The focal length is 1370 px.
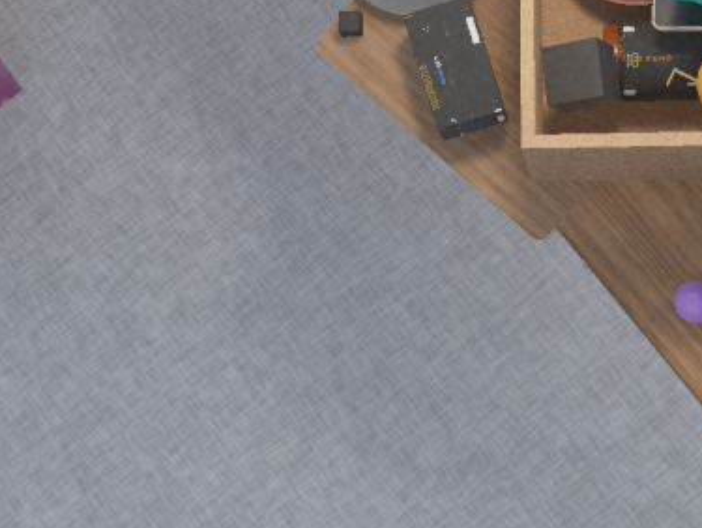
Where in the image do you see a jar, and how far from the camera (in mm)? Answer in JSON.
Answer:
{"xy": [665, 53], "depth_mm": 1363}

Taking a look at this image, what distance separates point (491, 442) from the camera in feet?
7.432

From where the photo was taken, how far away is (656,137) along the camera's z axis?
4.022 feet

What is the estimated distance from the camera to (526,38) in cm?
125.4

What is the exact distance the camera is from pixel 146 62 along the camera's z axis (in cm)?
242.3

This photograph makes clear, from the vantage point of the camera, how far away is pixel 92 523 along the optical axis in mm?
2373
